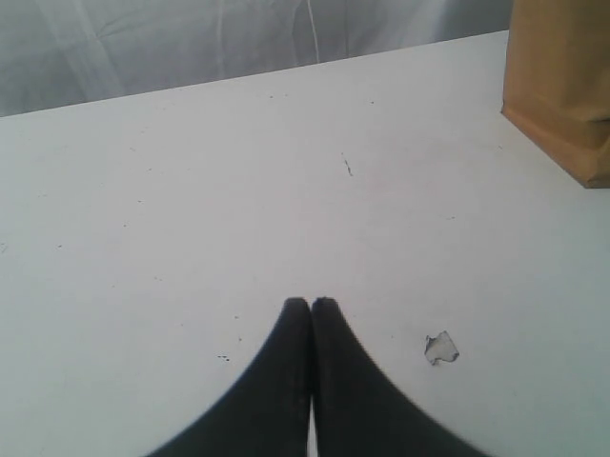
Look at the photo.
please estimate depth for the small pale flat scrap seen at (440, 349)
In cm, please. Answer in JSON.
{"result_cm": 29}
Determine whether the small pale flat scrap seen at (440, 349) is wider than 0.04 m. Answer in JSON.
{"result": false}
